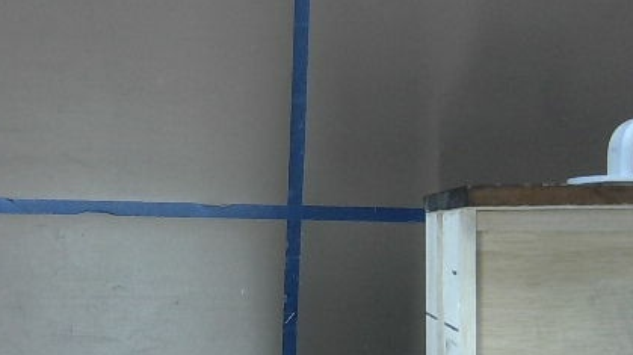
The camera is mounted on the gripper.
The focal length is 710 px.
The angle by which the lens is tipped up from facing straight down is 7°.
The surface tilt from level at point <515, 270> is 10°.
